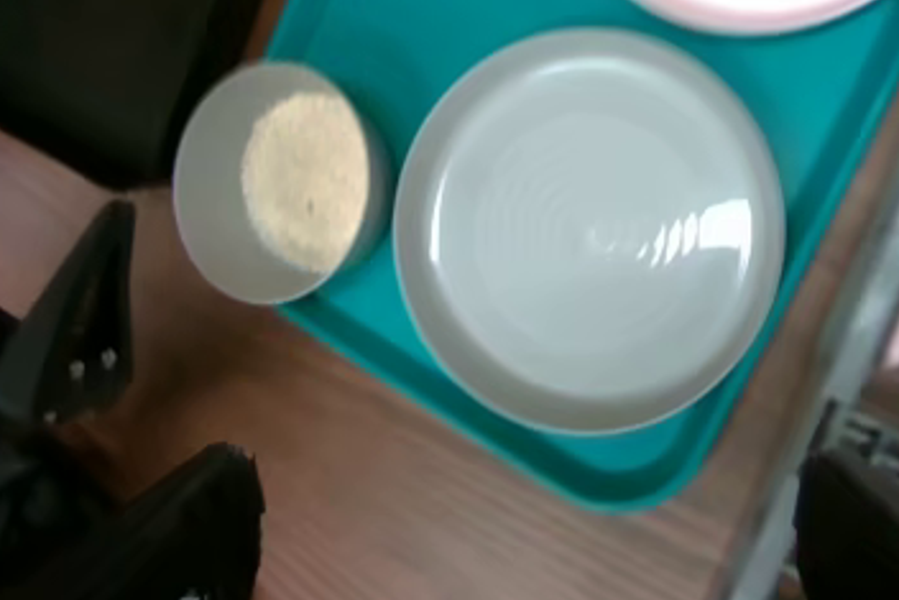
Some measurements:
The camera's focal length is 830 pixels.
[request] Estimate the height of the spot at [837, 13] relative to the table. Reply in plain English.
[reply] Its height is 1.7 cm.
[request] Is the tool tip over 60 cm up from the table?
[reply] No
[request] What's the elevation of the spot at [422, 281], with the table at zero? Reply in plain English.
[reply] It's 1.7 cm up.
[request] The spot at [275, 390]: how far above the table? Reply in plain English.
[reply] Its height is 0.0 cm.
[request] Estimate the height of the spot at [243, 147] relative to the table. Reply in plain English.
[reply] Its height is 2.6 cm.
